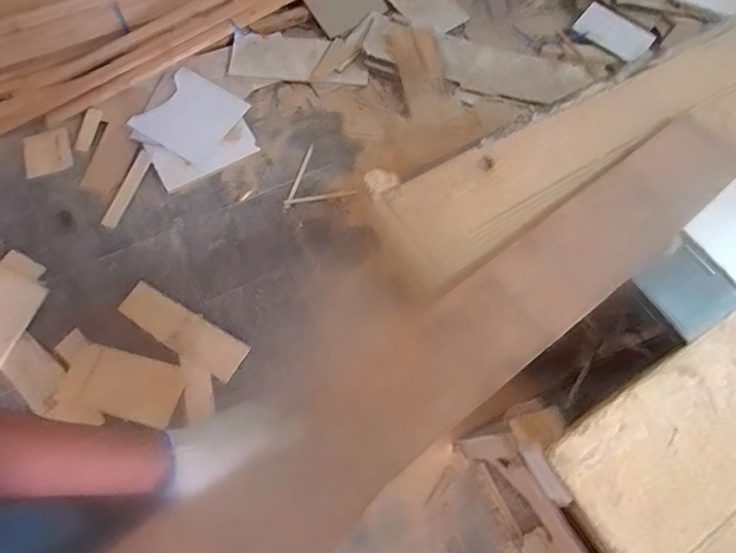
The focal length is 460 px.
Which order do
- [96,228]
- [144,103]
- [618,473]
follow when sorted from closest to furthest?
[618,473], [96,228], [144,103]

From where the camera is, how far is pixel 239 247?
5.148ft

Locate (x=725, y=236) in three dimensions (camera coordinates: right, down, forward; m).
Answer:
(0.514, -0.061, 0.688)

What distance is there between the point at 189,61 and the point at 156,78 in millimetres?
147

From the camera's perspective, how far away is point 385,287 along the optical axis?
1.486m

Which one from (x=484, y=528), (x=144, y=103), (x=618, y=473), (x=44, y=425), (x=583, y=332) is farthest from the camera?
(x=144, y=103)

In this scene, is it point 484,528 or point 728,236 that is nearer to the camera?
point 728,236

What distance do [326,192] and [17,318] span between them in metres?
1.091

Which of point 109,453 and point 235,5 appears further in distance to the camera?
point 235,5

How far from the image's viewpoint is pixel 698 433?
0.598 m

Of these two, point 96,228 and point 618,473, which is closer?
point 618,473

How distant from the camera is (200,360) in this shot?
4.671 ft

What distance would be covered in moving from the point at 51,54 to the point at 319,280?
1534 mm

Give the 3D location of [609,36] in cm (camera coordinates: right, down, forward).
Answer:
(103.6, -103.7, 196.5)

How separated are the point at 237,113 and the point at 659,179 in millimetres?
1494

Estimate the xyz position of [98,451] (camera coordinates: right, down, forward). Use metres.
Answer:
(-0.250, 0.161, 0.427)

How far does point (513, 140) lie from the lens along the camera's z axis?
2.451 ft

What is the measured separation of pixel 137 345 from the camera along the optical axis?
1427mm

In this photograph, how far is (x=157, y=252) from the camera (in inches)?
60.82

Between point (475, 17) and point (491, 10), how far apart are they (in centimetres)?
7.6

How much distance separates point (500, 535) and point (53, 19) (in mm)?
2504

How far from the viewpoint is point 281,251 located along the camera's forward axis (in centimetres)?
157.5

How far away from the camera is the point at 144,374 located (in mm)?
1387
